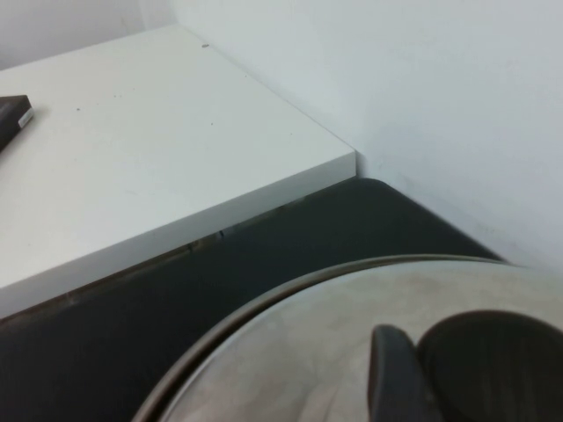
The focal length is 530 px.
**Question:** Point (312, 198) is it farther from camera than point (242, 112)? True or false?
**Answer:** False.

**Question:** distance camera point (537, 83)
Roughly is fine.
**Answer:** 38 centimeters.

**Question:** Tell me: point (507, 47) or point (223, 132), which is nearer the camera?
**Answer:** Point (507, 47).

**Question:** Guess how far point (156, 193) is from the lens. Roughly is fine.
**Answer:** 58 centimeters.

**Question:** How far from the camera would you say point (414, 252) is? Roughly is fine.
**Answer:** 46 centimeters.

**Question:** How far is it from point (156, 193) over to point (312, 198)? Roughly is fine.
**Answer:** 17 centimeters.

